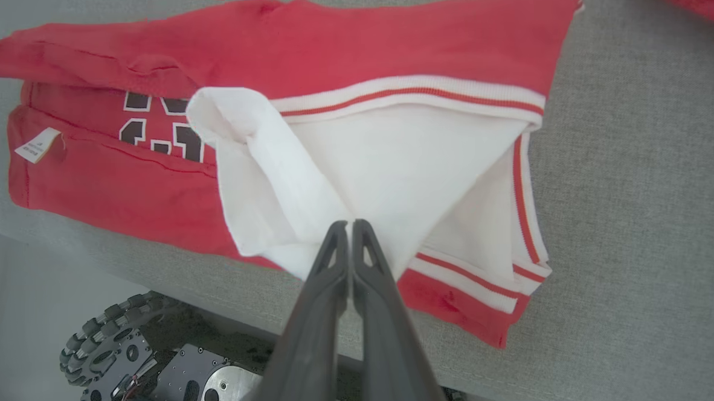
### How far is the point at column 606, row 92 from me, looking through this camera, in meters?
0.148 meters

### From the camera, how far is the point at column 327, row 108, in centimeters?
16.9 centimeters

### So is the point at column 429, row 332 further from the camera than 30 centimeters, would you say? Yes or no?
no

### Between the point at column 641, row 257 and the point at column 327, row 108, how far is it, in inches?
7.1 inches

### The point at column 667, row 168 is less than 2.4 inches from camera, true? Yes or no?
no

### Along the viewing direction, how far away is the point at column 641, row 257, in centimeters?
14.2 centimeters

